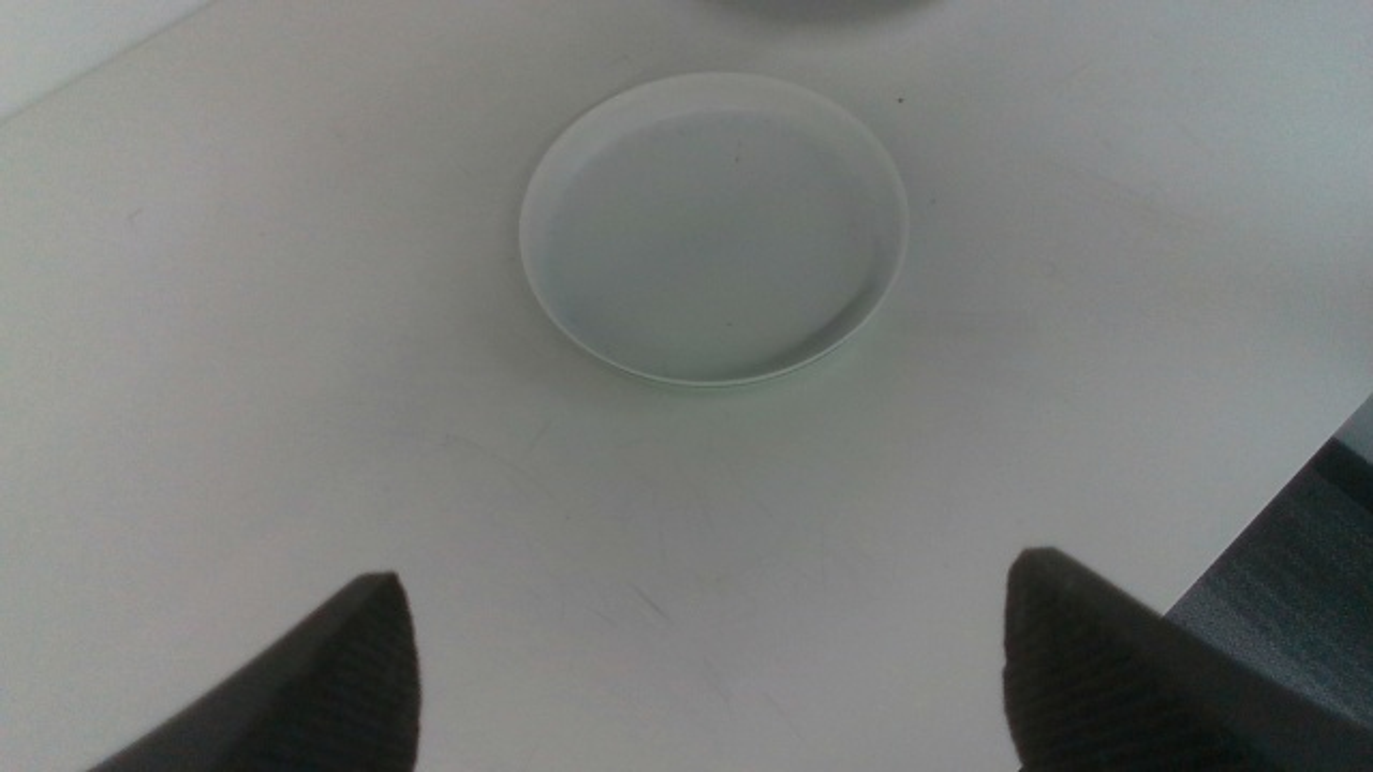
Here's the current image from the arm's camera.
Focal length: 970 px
For the white bowl, the width is 193 millimetres.
The white bowl appears at a camera distance of 499 millimetres.
